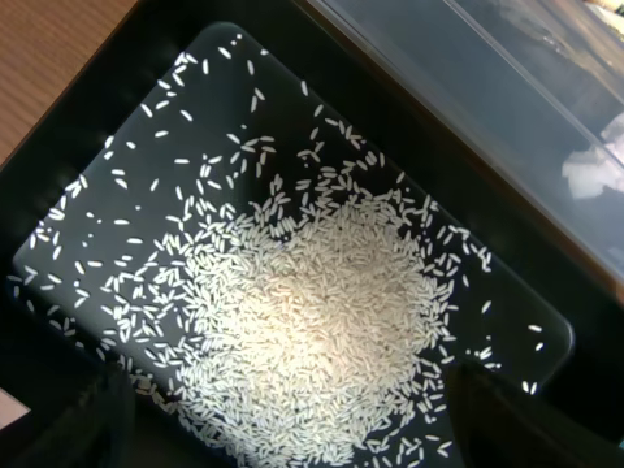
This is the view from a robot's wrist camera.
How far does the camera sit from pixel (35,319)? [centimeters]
approx. 19.4 centimeters
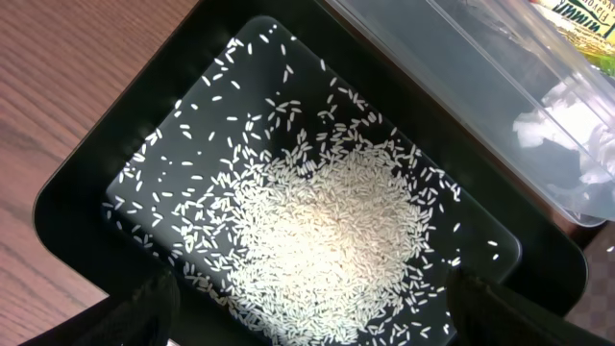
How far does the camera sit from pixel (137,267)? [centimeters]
approx. 19.5 centimeters
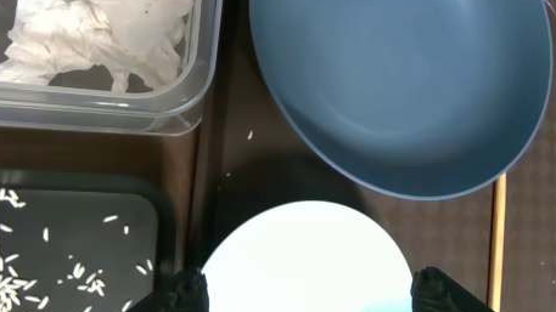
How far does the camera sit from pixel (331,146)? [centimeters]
approx. 24.1 centimeters
